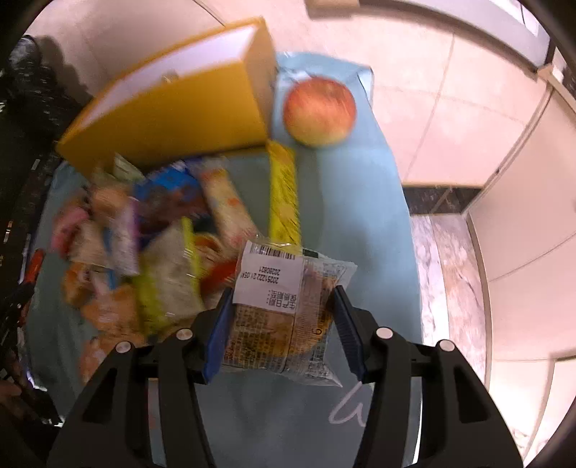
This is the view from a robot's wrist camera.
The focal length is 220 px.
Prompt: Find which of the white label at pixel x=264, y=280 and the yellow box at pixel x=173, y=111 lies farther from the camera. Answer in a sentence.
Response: Of the white label at pixel x=264, y=280 and the yellow box at pixel x=173, y=111, the more remote from the camera is the yellow box.

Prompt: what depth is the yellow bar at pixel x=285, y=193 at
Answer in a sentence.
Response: The yellow bar at pixel x=285, y=193 sits 7 inches from the camera.

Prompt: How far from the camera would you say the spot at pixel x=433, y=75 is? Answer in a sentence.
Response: The camera sees the spot at pixel x=433, y=75 at a depth of 13 inches.

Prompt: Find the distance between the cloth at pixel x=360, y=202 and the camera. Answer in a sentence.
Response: From where the picture was taken, the cloth at pixel x=360, y=202 is about 8 inches away.

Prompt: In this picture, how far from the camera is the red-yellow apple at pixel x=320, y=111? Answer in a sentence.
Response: From the viewpoint of this photo, the red-yellow apple at pixel x=320, y=111 is 7 inches away.

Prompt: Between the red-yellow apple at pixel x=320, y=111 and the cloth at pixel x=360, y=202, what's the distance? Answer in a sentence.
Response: A string stretched from the red-yellow apple at pixel x=320, y=111 to the cloth at pixel x=360, y=202 would measure 4 inches.

